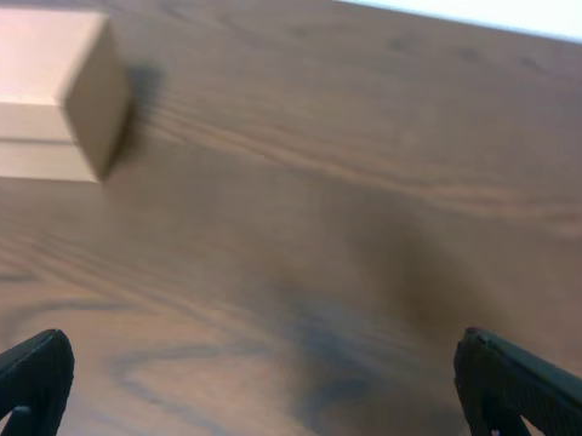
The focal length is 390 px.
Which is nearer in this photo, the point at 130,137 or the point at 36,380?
the point at 36,380

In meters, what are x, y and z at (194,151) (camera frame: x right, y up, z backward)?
(-0.100, 0.068, -0.400)

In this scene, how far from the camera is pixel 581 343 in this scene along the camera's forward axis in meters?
0.325

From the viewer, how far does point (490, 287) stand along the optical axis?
0.345m

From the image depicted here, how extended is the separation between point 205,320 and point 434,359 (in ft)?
0.583

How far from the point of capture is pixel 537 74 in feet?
1.704

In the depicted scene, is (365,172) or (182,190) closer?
(182,190)

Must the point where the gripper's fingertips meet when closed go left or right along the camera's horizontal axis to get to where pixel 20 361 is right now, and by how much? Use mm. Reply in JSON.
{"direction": "left", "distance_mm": 45}

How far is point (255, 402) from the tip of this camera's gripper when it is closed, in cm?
20.6

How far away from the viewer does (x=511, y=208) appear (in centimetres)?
39.4

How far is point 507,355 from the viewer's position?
81 millimetres

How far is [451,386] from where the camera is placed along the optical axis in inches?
11.67

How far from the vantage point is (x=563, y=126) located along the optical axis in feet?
1.534

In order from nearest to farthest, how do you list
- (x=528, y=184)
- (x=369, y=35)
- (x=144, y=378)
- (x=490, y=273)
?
(x=144, y=378), (x=490, y=273), (x=528, y=184), (x=369, y=35)

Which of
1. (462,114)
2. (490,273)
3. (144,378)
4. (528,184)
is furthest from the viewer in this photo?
(462,114)

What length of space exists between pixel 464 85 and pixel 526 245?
22.5 cm

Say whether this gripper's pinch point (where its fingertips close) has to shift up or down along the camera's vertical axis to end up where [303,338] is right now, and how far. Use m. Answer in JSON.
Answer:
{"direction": "down", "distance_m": 0.059}

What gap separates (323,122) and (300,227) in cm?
14.1

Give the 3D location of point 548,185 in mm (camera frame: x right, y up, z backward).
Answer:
(259, 32, -415)

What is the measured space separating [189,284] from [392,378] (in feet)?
0.565

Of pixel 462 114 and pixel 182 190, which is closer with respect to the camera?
pixel 182 190

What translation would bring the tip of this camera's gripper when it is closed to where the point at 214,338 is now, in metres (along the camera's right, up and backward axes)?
(-0.052, -0.058, -0.204)

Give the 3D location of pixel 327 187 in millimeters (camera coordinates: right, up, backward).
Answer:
(35, 30, -390)

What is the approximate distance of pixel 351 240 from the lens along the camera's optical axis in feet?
1.175

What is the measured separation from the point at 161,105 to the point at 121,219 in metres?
0.155

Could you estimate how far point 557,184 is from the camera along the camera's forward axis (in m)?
0.416

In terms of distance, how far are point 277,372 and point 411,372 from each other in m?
0.100
